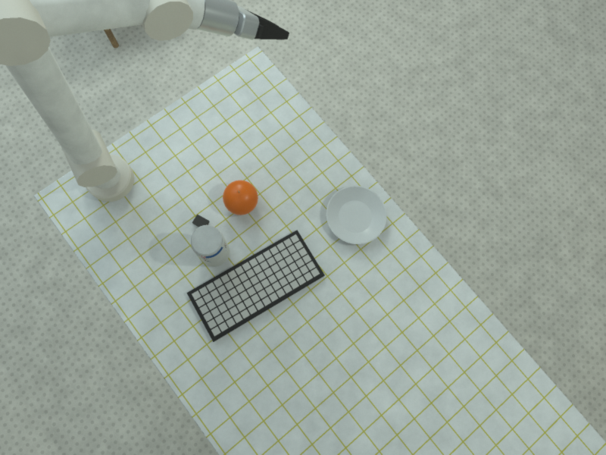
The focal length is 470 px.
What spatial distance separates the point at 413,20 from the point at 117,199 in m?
1.76

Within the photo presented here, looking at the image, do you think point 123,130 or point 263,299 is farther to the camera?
point 123,130

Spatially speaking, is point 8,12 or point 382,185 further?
point 382,185

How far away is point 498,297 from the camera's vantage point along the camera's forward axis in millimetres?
1950

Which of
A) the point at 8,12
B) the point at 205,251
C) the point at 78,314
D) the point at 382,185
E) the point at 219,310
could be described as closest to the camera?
the point at 8,12

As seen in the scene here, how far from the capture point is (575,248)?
2019mm

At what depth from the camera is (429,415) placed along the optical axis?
1063 millimetres

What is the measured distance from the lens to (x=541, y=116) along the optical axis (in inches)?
85.37

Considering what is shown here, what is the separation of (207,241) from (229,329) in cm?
22.1

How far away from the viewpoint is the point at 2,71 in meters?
2.10

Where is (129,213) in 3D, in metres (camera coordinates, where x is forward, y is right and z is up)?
(1.145, -0.425, 0.034)

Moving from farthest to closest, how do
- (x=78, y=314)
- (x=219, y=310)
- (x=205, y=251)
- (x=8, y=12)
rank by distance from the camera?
1. (x=78, y=314)
2. (x=219, y=310)
3. (x=205, y=251)
4. (x=8, y=12)

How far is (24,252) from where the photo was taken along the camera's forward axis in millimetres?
1904

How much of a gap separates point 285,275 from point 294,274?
0.071ft

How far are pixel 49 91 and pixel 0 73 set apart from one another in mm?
1719

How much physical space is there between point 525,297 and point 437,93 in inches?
38.86

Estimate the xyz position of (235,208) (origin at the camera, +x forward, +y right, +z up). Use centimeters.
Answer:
(109.6, -15.9, 4.5)

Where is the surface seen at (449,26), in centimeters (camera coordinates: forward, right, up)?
(226.6, 71.0, 97.4)

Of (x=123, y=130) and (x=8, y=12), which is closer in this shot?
(x=8, y=12)

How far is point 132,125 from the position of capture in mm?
2062

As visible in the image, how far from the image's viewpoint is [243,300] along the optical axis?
1.09m

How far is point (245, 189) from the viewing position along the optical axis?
1.09 m

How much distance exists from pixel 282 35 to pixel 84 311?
1.43m
